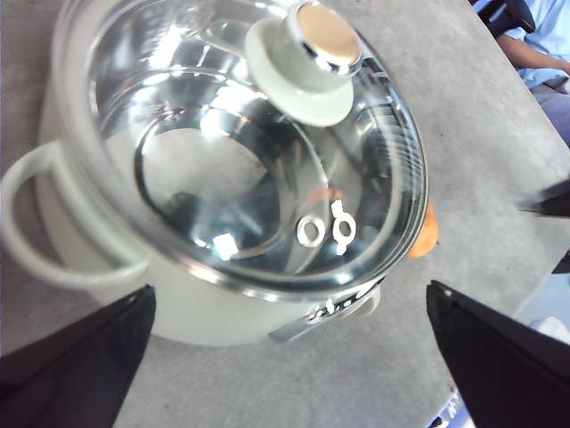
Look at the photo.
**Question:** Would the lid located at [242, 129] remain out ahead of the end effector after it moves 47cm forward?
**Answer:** No

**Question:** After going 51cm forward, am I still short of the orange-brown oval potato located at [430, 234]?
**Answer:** No

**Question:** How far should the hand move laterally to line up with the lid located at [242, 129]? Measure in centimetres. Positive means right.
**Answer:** -4.3

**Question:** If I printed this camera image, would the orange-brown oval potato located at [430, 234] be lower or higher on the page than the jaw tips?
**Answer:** Higher

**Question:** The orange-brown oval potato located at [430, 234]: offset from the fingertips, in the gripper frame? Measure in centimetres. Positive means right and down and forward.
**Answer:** 14.2, 9.3, 26.8

